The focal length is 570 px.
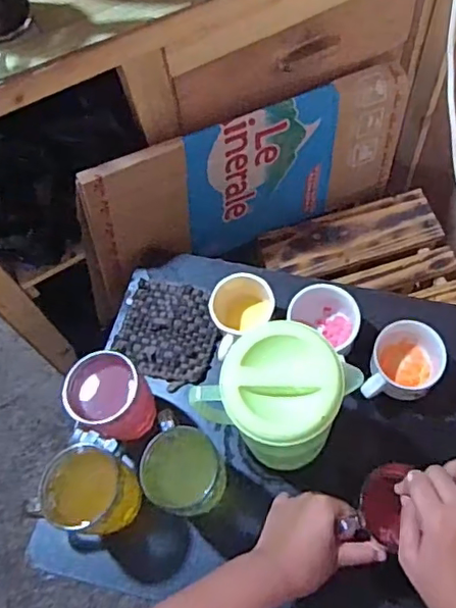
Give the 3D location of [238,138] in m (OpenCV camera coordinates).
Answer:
(0.015, -0.229, 0.755)

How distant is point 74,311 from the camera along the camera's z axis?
1.149 m

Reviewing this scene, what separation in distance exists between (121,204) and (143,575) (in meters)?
0.441

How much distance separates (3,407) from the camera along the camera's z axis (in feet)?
5.057

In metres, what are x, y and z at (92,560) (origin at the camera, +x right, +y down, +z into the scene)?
(-0.143, 0.271, 0.685)

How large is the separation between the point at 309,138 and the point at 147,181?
0.814ft

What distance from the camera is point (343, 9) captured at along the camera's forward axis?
72.5 centimetres

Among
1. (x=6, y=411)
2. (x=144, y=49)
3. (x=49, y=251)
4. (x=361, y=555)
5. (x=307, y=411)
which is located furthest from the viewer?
(x=6, y=411)

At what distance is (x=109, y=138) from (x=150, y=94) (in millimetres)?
107

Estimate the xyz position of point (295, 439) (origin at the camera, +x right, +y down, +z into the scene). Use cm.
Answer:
(6.0, 11.2, 50.9)

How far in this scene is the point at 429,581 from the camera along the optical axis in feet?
1.559

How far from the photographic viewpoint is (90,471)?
635 mm

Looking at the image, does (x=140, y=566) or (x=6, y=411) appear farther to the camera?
(x=6, y=411)

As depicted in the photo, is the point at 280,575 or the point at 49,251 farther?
the point at 49,251

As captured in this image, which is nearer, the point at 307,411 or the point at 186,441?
the point at 307,411

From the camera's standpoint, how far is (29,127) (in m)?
0.707

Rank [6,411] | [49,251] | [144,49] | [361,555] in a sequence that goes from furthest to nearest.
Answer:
1. [6,411]
2. [49,251]
3. [144,49]
4. [361,555]

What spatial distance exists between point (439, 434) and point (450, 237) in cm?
56.2

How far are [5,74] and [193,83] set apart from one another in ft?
0.738

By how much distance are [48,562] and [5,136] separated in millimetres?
485

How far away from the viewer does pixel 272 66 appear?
0.751m

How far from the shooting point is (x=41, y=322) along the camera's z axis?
0.933m

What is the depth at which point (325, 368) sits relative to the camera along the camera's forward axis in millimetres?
522
